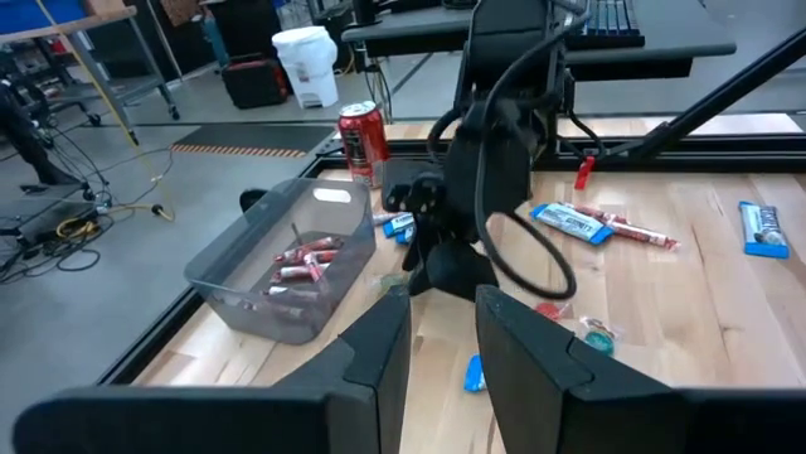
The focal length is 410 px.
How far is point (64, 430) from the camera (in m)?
0.04
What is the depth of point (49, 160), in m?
2.99
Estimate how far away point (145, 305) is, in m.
1.85
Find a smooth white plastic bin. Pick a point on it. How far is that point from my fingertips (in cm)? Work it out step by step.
Where the fingertips would meet: pixel (444, 302), depth ~ 11.0 cm
Smooth white plastic bin: pixel (306, 46), depth ~ 332.6 cm
Ahead = object depth - fingertip depth = 332.6 - 11.0 = 321.6 cm
Right of the fingertips ~ -82.9 cm
Down from the fingertips ~ -152.9 cm
Total distance = sqrt(ahead**2 + right**2 + down**2) = sqrt(321.6**2 + (-82.9)**2 + (-152.9)**2) = 365.6 cm
